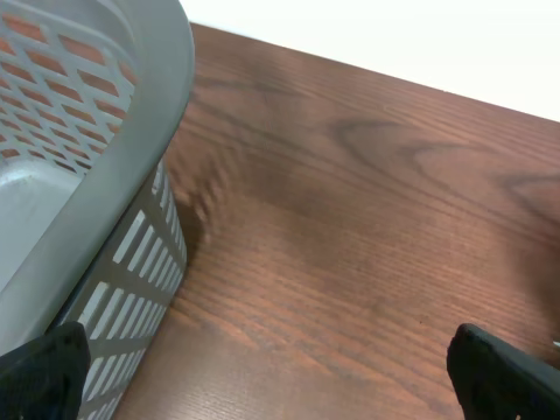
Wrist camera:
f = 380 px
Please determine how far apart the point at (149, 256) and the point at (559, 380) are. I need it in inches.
Around 8.6 inches
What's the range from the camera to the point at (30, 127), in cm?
Around 32.4 centimeters
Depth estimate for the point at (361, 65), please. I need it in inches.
Around 19.2 inches
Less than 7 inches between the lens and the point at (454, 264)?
No
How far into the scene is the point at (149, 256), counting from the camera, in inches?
Around 9.4 inches
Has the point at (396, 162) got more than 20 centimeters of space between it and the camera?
Yes
